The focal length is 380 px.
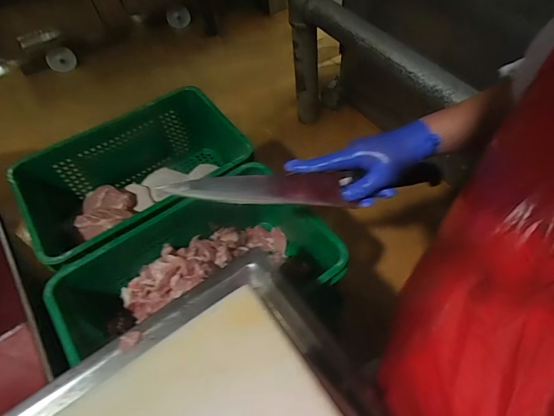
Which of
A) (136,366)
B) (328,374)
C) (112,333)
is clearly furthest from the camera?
(112,333)

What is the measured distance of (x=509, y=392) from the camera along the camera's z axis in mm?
251

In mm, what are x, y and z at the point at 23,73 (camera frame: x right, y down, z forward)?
(-1480, -797, 2355)

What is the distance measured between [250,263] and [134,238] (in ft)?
1.08

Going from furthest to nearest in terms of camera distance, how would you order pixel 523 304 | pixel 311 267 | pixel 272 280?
pixel 311 267, pixel 272 280, pixel 523 304

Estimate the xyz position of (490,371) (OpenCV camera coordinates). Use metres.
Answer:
(0.154, 0.117, 0.270)

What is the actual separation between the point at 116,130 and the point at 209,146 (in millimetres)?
311

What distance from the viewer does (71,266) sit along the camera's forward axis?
0.82 metres

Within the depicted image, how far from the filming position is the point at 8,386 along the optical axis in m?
1.43

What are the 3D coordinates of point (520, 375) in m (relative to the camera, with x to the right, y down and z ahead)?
(0.155, 0.106, 0.238)

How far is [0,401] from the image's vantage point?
4.649 feet

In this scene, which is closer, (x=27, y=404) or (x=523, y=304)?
(x=523, y=304)

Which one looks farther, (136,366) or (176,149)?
(176,149)

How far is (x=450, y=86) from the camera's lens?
3.955 ft

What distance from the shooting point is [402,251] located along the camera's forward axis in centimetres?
151.9

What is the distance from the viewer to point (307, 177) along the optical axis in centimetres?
48.6

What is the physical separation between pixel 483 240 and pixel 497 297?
0.142 feet

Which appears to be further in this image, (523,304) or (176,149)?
(176,149)

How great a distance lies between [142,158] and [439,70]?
102.1cm

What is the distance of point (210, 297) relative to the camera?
65.8 centimetres

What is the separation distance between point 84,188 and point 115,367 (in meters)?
0.70

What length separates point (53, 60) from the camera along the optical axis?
2.31m

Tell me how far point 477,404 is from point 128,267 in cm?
79.7
